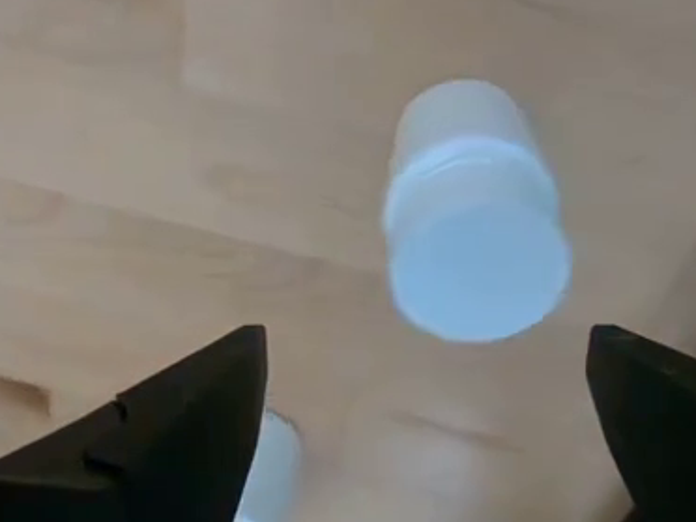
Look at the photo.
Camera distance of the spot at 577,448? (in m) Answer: 0.238
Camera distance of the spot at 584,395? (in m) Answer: 0.224
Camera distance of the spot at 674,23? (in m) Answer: 0.155
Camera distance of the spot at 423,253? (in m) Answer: 0.112
